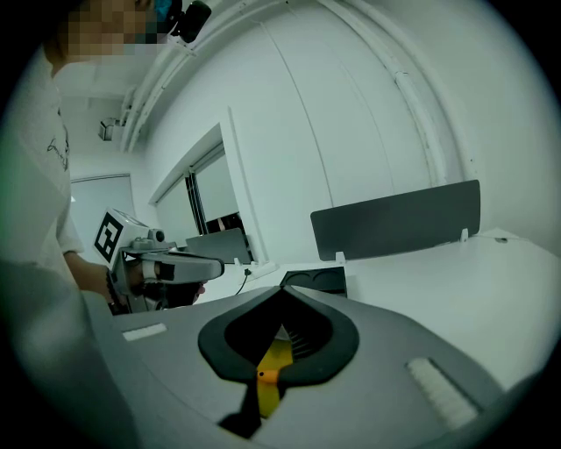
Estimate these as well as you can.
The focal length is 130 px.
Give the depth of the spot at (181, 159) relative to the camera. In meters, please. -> 1.037 m
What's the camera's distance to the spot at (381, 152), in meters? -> 0.483 m
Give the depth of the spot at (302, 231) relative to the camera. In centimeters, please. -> 71.5 cm
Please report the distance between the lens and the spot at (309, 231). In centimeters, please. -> 69.9 cm
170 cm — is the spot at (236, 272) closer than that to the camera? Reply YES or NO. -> YES
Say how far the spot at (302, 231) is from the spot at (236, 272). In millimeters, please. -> 467 mm
